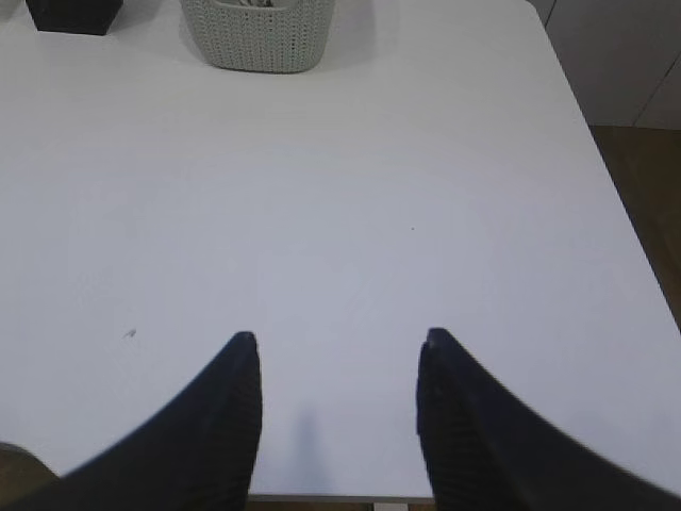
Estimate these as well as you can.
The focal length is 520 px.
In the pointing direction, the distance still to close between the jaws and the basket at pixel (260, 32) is 42.8 centimetres.
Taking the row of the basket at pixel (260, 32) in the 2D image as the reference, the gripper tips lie below it.
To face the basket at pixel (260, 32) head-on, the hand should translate 6.4 centimetres left and 4.3 centimetres up.
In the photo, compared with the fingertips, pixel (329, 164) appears higher.
